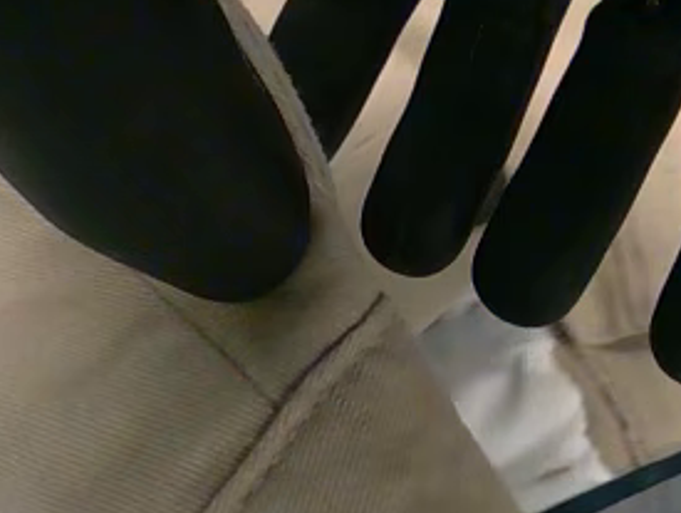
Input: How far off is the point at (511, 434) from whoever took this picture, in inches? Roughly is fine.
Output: around 8 inches
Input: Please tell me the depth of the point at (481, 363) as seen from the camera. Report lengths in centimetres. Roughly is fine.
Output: around 22 centimetres
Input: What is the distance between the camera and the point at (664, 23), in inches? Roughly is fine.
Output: around 5 inches
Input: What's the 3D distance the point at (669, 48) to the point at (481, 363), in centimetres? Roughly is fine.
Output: around 11 centimetres
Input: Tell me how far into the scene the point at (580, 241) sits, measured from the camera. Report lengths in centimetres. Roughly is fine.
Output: around 13 centimetres
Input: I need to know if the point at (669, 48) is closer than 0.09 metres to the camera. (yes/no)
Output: no
